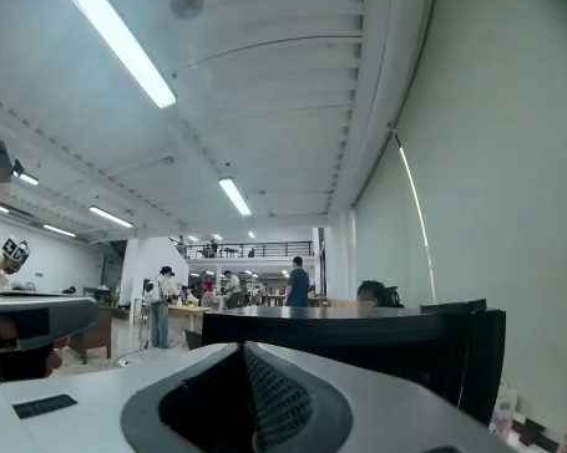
what depth is the point at [308, 126] at
[a] 2.3 metres
[b] 1.1 metres
[c] 10.6 metres
[d] 4.9 metres
[a] 2.3 metres
The point at [125, 347] vs the point at [285, 238]: is the first one nearer the camera?
[a] Yes
[b] No
[a] Yes
How far does the camera sit from the point at [193, 164]?
[a] 2.6 metres
[b] 5.3 metres
[a] 2.6 metres
